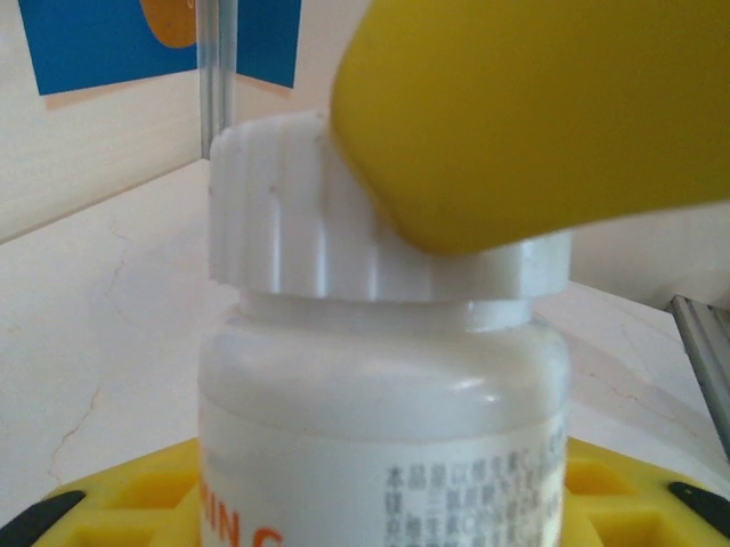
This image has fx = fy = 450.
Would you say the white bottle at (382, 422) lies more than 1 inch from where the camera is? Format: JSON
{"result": true}
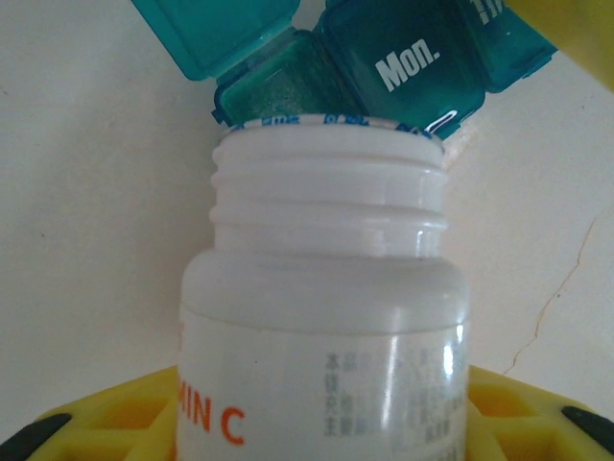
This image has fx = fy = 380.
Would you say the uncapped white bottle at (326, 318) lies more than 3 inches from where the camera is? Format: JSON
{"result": false}
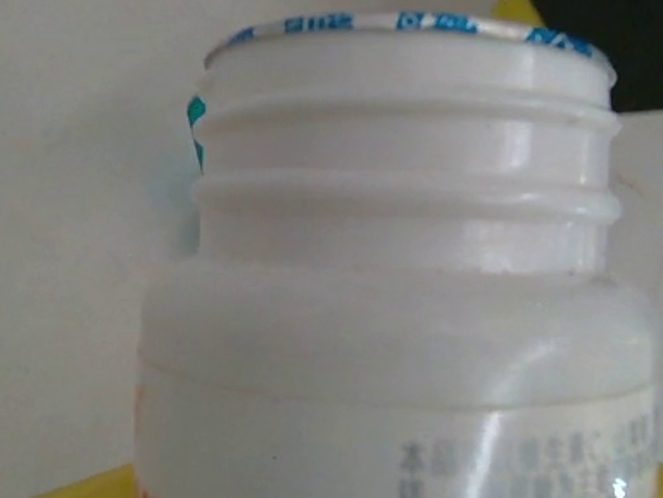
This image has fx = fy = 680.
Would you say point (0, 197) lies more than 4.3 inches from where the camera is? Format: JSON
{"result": true}
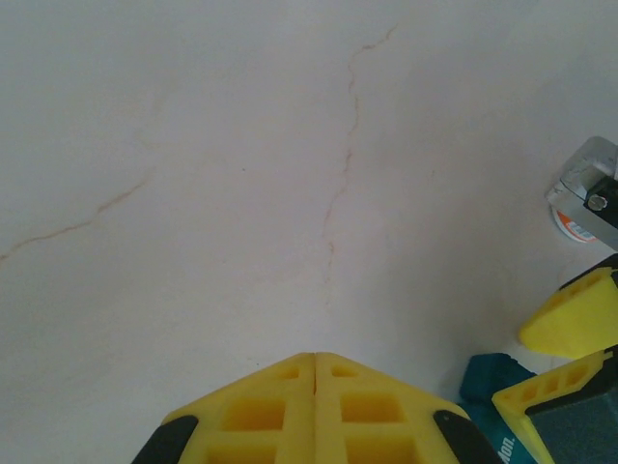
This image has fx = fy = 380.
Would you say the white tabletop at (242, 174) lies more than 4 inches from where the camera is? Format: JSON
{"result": true}
